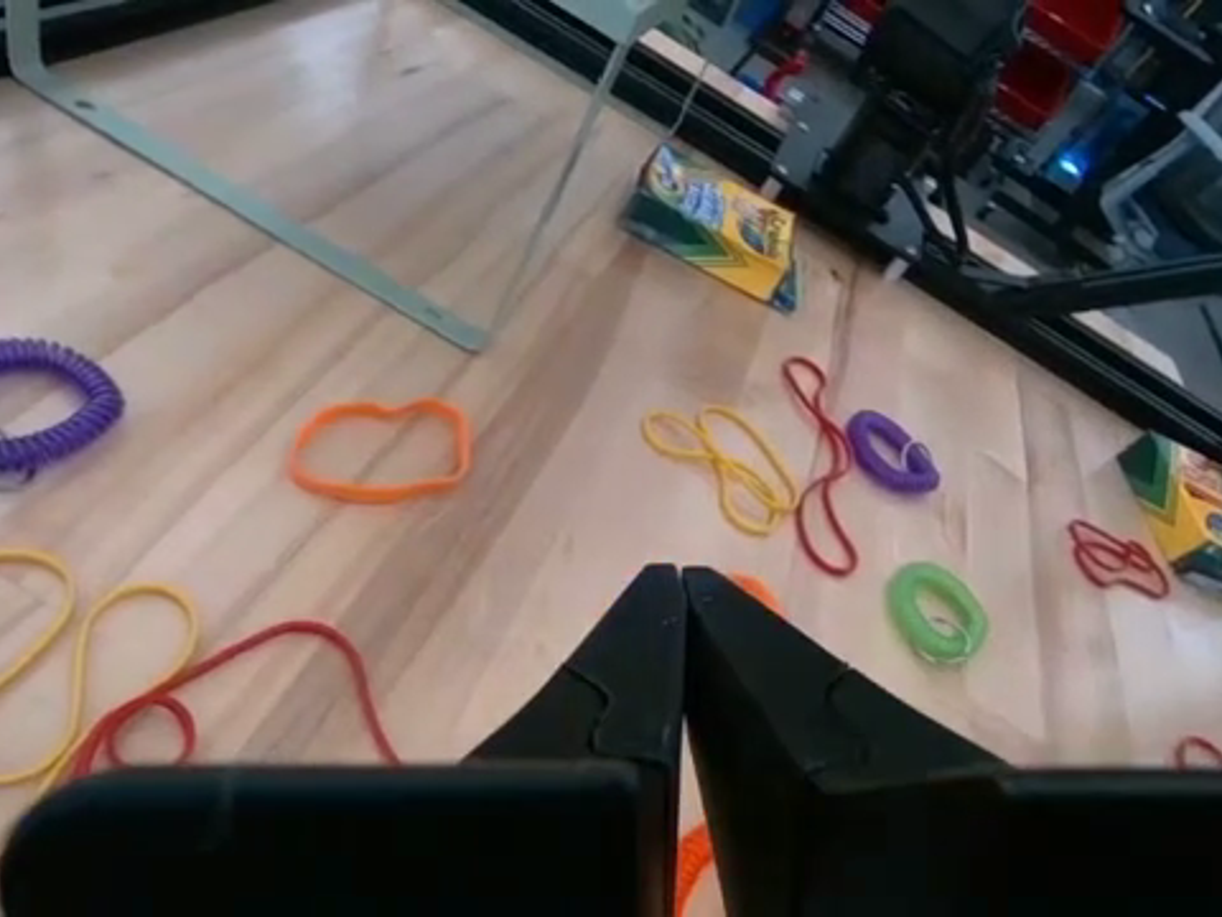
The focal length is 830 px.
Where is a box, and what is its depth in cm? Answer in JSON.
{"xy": [693, 212], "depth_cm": 47.3}
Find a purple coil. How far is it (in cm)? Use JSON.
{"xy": [915, 480], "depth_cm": 42.9}
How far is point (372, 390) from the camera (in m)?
0.314
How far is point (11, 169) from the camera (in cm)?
30.9
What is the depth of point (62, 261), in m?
0.291
